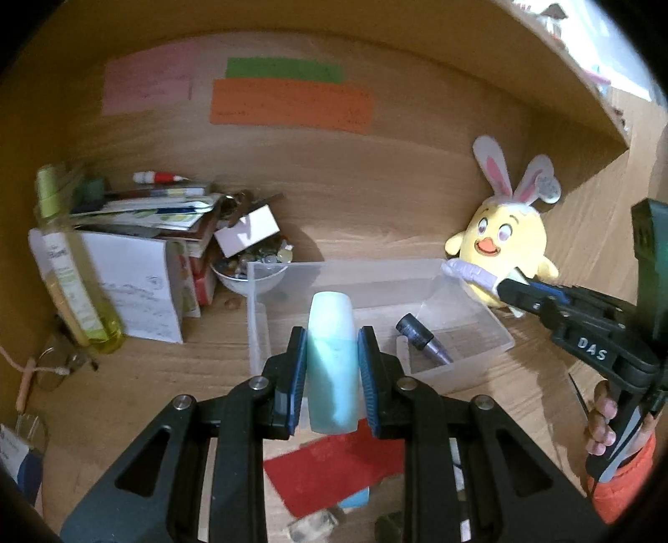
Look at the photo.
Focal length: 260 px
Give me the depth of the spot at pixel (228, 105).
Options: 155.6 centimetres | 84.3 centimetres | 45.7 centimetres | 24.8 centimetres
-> 24.8 centimetres
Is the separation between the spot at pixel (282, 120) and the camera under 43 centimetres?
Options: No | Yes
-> Yes
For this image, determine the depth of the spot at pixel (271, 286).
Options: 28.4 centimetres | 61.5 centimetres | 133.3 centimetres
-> 28.4 centimetres
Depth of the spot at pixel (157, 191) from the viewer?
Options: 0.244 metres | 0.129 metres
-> 0.244 metres
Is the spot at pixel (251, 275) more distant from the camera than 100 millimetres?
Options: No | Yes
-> Yes
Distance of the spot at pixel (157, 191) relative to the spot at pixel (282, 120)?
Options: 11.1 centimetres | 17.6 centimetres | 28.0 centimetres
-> 17.6 centimetres
